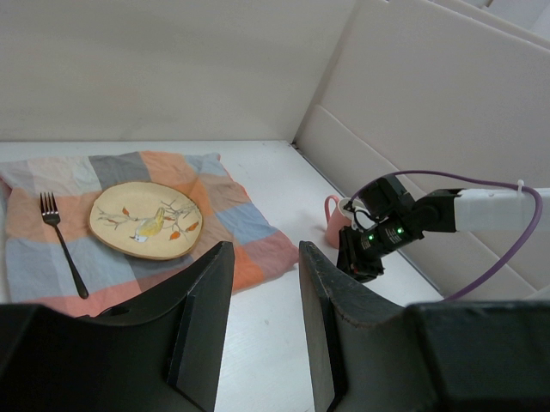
> In this image, which is closer: the cloth at pixel (113, 275) or the pink mug at pixel (339, 219)? Use a full sentence.
Comparing the cloth at pixel (113, 275) and the pink mug at pixel (339, 219), the smaller distance from the camera belongs to the cloth.
> How far does the plate at pixel (146, 219) lie from the point of view of this shot? Use a full sentence.
The camera is separated from the plate at pixel (146, 219) by 61.5 centimetres.
> Is the plate at pixel (146, 219) small enough across to fit a 10 centimetres opening? Answer yes or no.
no
